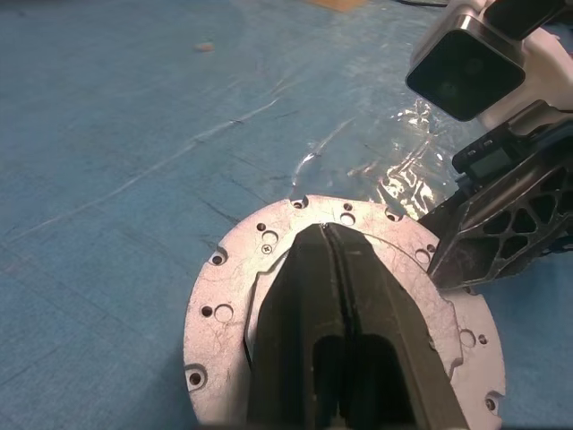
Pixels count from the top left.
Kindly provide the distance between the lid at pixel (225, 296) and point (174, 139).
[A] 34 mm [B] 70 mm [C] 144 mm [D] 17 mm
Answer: C
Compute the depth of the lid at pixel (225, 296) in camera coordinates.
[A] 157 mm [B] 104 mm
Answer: B
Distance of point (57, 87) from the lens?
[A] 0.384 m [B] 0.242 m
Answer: B
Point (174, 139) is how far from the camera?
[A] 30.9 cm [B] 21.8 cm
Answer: B
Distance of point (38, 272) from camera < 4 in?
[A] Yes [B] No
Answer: B
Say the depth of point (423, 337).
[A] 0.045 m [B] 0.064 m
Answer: B
